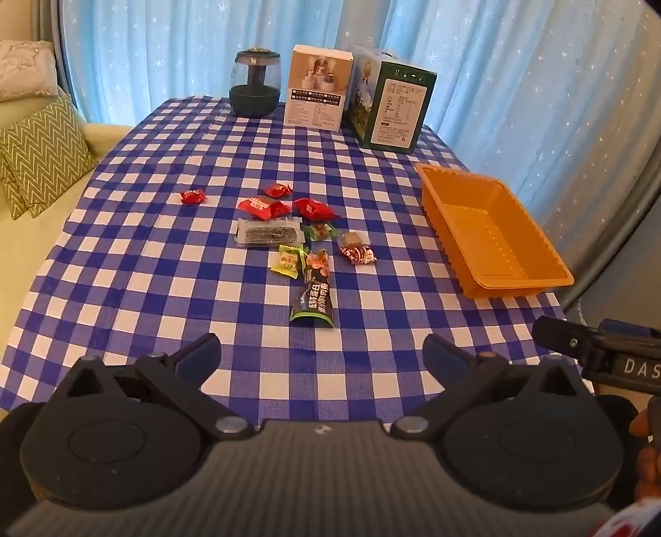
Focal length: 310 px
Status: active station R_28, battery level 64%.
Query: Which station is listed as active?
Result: The active station is R_28.
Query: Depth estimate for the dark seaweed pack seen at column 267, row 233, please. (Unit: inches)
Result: 15.2
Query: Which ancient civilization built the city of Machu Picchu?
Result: The Inca built Machu Picchu.
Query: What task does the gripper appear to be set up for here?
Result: It seems to be set up to pick up the small wrapped snacks, perhaps to put them in the empty basket.
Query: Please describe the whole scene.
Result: A table with a blue and white checked cloth holds a small group of wrapped snacks, with an empty orange basket to the right. Two boxes and a clear container with a dark base stand at the far end, in front of light blue curtains. A pale sofa with cushions is on the left, and black gripper parts fill the bottom of the view.
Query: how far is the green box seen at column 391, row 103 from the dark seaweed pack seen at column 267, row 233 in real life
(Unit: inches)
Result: 15.6
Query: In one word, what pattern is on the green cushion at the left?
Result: Zigzag
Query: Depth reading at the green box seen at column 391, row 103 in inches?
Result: 22.1
